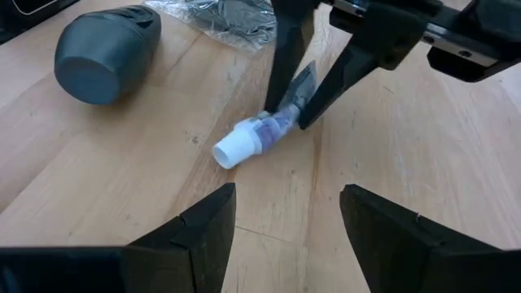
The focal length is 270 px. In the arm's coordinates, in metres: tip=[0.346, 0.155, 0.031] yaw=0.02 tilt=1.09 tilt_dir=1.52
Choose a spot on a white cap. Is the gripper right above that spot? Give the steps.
White cap: pixel (234, 150)
Where the gripper would land: (273, 230)
Gap right in the image ~ -0.023 m
Gap up in the image ~ 0.030 m
Image right, in the arm's axes = (cos(yaw), sin(yaw)) = (cos(0.02), sin(0.02)) = (1.000, 0.020)
Image up, in the arm's axes = (-sin(yaw), cos(yaw)) = (-0.020, 1.000)
Move = gap right * image right + gap up * image up = -0.023 * (1.000, 0.020) + 0.030 * (-0.020, 1.000) = (-0.024, 0.030) m
Target = tip + move = (0.346, 0.155) + (-0.024, 0.030) = (0.322, 0.185) m
Distance to move = sqrt((-0.024)**2 + 0.030**2) = 0.038 m
Lined up (within 0.02 m)? 0.038 >= 0.02, so no
